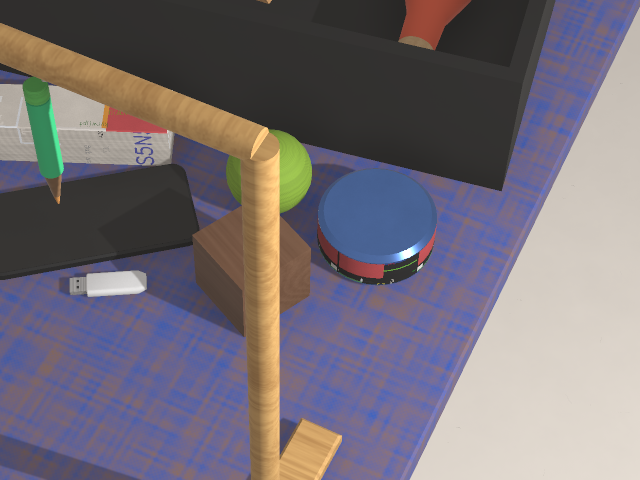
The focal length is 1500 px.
> Camera distance of the marker at (44, 132)? Roughly is fine.
694 mm
> What's the range from the camera to the point at (144, 405)? Roughly is fine.
1005 mm
> Distance of the point at (346, 174) from the lens? Roughly is fine.
1084 mm
> Tell me how far into the scene the plug at (109, 283) sits, measured from the camera. Roughly is fine.
1053 mm
> i need the depth for the can at (376, 226)
Roughly is fine.
1053 mm
> The point at (88, 254) and the point at (627, 335): how much farther off is the second one? Roughly is fine.
701 mm
> How far is the plug at (109, 283) away from the can at (376, 226)? Roughly is fine.
192 mm
> Is the point at (193, 338) less than 800 mm away from where the picture was taken? (yes/no)
no
